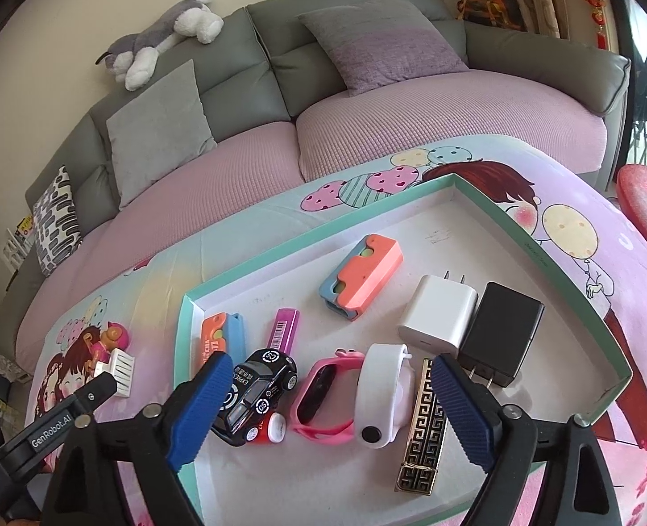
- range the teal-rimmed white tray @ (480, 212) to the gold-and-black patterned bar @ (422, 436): 190 millimetres
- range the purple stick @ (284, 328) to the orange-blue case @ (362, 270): 75 millimetres
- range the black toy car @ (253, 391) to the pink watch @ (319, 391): 42 millimetres
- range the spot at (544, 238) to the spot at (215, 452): 321 millimetres
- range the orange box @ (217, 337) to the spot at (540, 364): 243 millimetres
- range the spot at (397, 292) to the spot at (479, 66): 1013 millimetres
